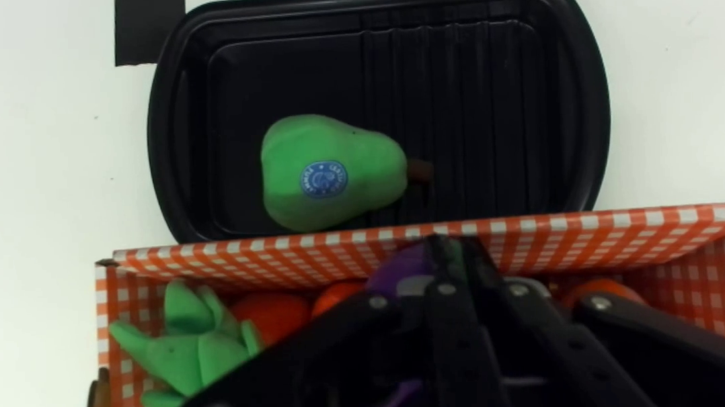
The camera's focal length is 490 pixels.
Question: Can you tell how far the green pear toy seen at [331, 167] is from the camera?
Answer: About 24.1 centimeters from the camera.

Question: Can you tell how far the black tray seen at [477, 131] is from the camera?
Answer: About 29.2 centimeters from the camera.

Question: Can you tell how far pixel [479, 119] is from the camera?
Answer: About 29.2 centimeters from the camera.

Question: Can you tell how far pixel [690, 231] is from the camera?
Answer: About 18.0 centimeters from the camera.

Question: Can you tell how far pixel [103, 254] is from the camera?
Answer: About 32.1 centimeters from the camera.

